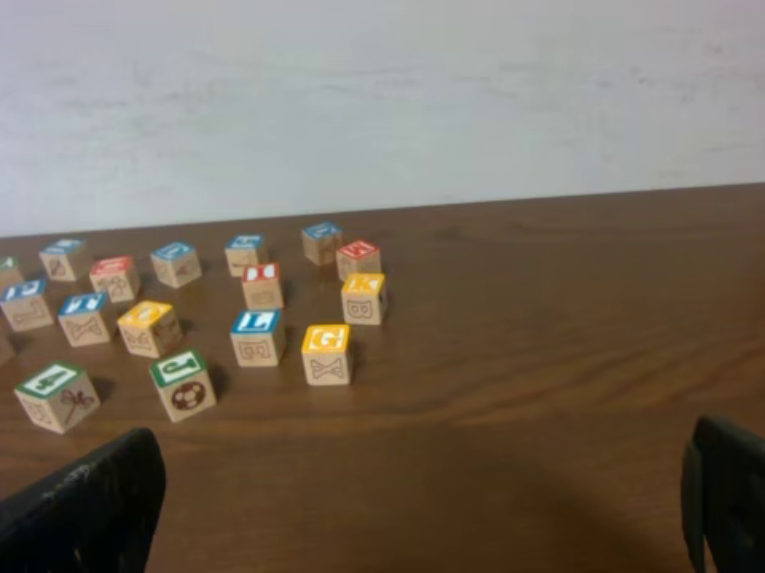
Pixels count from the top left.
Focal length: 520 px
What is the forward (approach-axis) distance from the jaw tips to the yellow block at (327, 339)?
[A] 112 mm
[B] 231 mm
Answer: B
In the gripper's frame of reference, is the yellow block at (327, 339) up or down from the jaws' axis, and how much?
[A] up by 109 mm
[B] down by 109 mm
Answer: B
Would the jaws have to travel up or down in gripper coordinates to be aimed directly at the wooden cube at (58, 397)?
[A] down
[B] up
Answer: A
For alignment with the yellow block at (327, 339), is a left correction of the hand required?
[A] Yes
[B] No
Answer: A
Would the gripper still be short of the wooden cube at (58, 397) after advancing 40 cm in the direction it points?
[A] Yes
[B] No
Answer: B
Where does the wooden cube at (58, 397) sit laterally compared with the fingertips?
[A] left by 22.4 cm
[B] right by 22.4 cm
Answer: A
